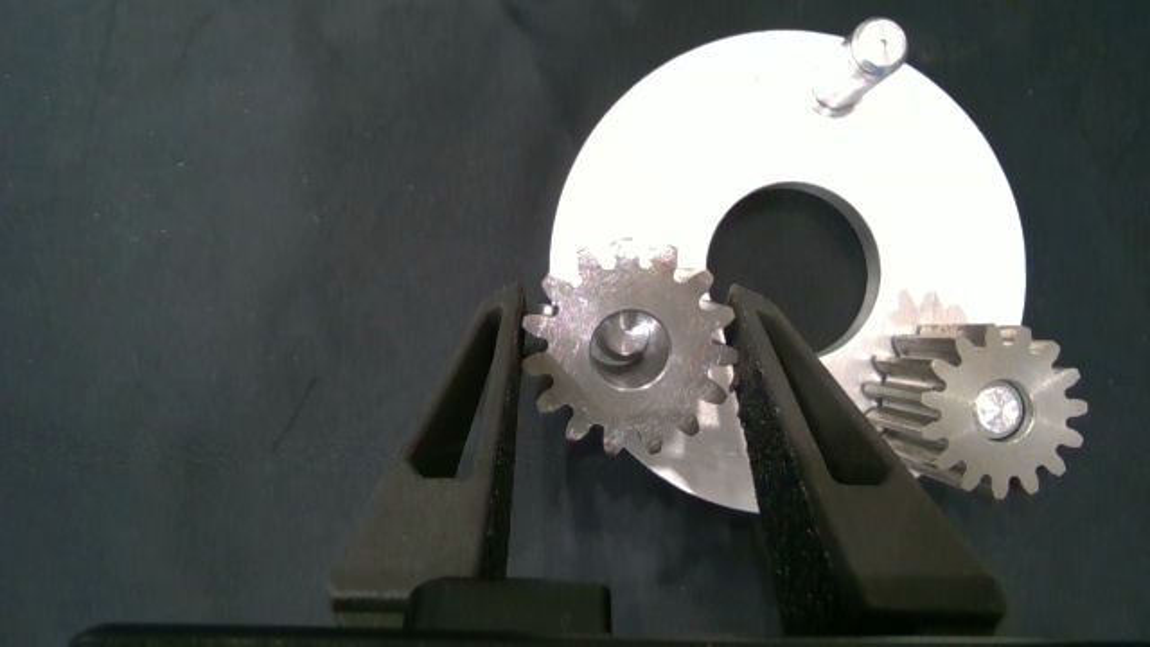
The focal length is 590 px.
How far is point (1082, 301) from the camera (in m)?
0.179
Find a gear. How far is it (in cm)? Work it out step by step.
Pixel: (660, 313)
Edges: (624, 241), (632, 430)
Apparent span = √((632 − 624)² + (430 − 241)²) = 189 px
Real span ≈ 3.6 cm
Distance = focal length × real span / apparent span = 590 × 3.6 / 189 = 11.2 cm
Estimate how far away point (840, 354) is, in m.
0.165
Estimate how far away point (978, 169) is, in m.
0.166
